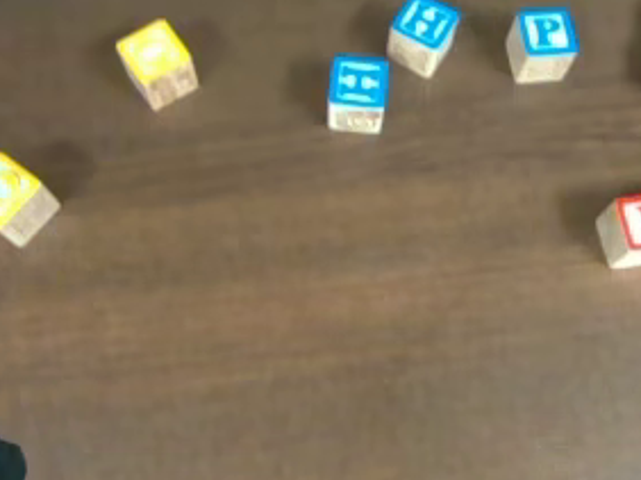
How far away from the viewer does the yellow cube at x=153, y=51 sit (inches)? About 15.6 inches
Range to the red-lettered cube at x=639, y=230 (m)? About 0.380 meters
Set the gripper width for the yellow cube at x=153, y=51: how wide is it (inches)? About 1.2 inches
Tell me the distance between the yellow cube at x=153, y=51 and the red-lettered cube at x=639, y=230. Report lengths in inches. About 10.8 inches
